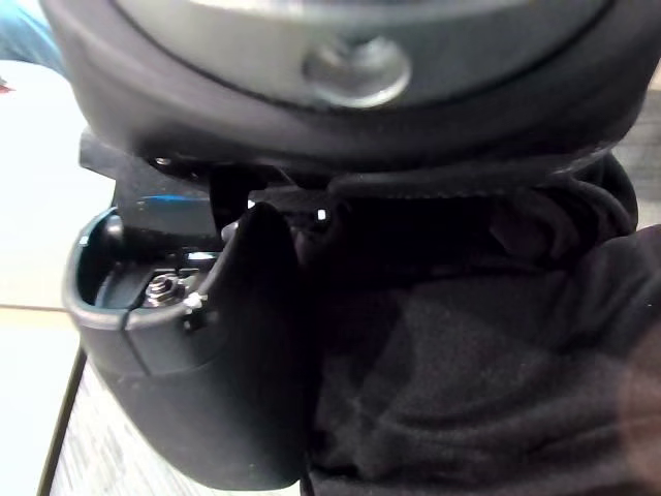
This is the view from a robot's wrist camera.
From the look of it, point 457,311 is 10.1 centimetres from the camera.
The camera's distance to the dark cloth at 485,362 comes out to 9.8 centimetres.
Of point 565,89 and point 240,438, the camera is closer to point 565,89.
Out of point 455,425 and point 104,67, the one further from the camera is point 455,425.
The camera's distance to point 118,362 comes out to 6.0 centimetres.
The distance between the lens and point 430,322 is 9.9 centimetres.
